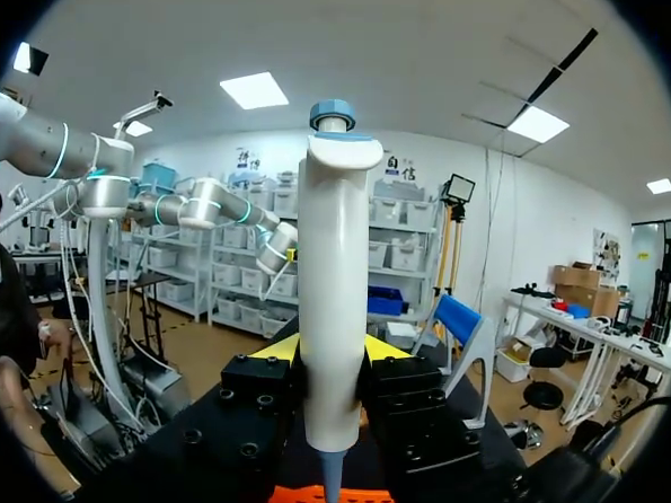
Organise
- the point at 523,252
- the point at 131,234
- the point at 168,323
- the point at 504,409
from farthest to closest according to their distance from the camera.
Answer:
1. the point at 131,234
2. the point at 523,252
3. the point at 168,323
4. the point at 504,409

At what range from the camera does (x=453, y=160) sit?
100.45 inches

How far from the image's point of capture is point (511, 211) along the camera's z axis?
8.015 ft

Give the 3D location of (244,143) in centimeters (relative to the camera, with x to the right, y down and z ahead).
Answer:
(-128.7, -152.1, 294.2)

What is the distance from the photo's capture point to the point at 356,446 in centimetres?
33.6

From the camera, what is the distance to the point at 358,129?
2.738 m

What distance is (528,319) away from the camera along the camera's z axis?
91.77 inches

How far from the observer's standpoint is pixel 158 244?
3030 millimetres

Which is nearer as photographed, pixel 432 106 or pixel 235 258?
pixel 432 106

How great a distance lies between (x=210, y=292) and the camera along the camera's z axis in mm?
2459

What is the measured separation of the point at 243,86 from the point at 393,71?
57.54 inches

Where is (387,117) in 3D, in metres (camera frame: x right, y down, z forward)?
(0.597, -1.529, 2.376)

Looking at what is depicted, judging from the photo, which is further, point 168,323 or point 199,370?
point 168,323

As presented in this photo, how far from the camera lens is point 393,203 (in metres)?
2.167

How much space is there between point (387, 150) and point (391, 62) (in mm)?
1273

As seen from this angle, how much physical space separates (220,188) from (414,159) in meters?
2.479

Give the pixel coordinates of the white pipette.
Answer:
(330,280)

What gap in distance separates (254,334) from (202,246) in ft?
4.008
